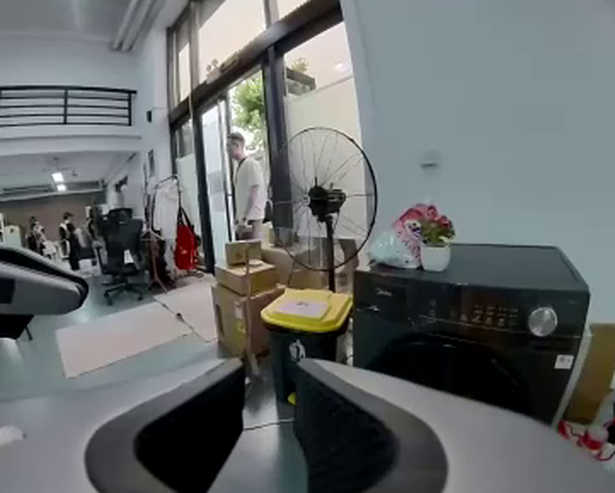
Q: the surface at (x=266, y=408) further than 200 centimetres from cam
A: no
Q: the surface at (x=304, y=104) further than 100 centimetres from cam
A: yes
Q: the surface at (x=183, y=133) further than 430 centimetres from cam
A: no
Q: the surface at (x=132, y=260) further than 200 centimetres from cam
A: yes
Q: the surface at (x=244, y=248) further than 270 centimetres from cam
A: no
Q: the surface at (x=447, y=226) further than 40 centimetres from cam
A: yes
